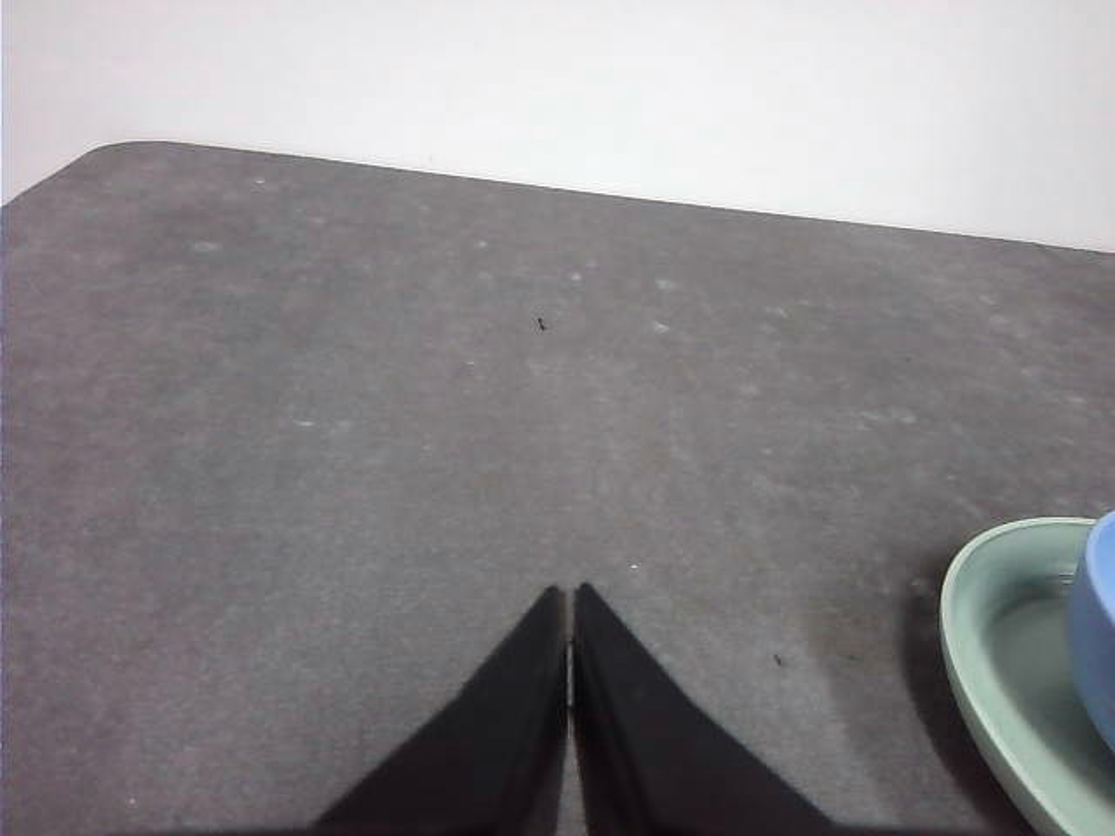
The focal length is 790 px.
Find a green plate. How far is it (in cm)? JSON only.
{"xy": [1004, 596], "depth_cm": 31.6}
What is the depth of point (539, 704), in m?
0.088
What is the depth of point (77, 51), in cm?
61.3
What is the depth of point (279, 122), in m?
0.655
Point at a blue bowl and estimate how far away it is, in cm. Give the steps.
Location: (1086, 645)
Opposite edges: (1091, 530), (1091, 718)
Apparent size = 718 - 530 = 188 px
Actual size ≈ 5.9 cm
Depth = focal length × actual size / apparent size = 790 × 5.9 / 188 = 24.8 cm
